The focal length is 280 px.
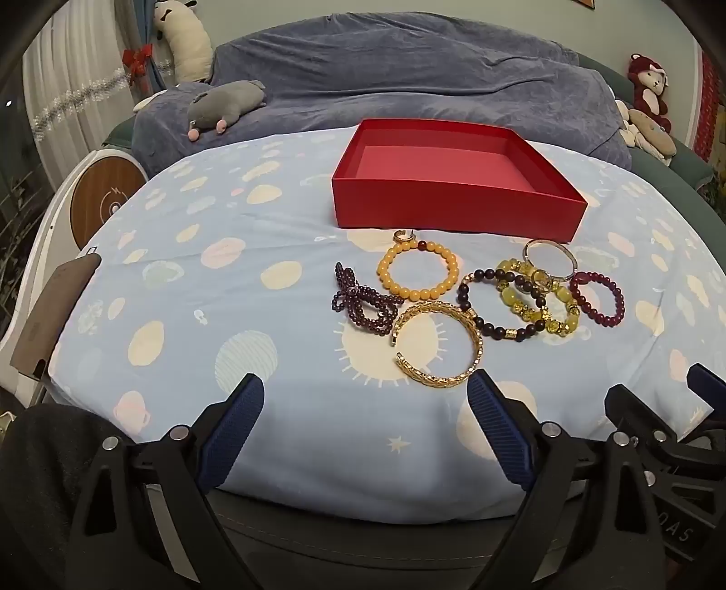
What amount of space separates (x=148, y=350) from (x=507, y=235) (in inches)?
13.10

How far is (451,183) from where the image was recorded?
206 millimetres

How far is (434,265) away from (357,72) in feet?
4.220

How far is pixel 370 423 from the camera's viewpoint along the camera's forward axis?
0.139 meters

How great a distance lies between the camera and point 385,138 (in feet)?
1.288

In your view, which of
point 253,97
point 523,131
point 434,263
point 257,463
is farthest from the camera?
point 253,97

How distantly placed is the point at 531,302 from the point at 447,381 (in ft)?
0.325

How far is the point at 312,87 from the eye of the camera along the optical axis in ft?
3.529

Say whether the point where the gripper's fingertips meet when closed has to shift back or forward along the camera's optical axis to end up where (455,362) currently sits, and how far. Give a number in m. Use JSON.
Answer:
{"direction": "forward", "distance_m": 0.029}

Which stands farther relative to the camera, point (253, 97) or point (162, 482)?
point (253, 97)

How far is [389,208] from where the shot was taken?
0.233m

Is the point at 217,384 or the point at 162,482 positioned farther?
the point at 217,384

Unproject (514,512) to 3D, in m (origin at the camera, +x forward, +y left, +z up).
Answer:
(0.098, -0.080, -0.116)

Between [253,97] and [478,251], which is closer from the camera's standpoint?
[478,251]

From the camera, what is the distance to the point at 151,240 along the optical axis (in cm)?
28.3

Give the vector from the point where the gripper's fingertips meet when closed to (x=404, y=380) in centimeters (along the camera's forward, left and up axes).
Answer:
(2.4, -2.4, -1.4)

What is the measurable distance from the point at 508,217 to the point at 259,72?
1574 mm

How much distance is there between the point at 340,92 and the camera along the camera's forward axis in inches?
41.50

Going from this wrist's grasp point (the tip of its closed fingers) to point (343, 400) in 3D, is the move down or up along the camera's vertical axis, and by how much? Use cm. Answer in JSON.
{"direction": "down", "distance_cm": 2.5}

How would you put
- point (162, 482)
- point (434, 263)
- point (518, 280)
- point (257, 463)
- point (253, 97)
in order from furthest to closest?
point (253, 97), point (434, 263), point (518, 280), point (257, 463), point (162, 482)

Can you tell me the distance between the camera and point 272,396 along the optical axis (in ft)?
0.497

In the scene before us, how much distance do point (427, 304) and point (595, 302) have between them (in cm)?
15.4

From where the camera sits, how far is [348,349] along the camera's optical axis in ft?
0.561

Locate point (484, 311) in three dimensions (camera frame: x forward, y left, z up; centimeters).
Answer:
(18.2, -8.5, -1.2)

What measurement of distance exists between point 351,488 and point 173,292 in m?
0.221

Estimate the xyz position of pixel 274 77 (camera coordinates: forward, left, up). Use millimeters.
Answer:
(1081, 465, 1134)

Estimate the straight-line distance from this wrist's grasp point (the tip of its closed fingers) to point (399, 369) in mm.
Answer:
37
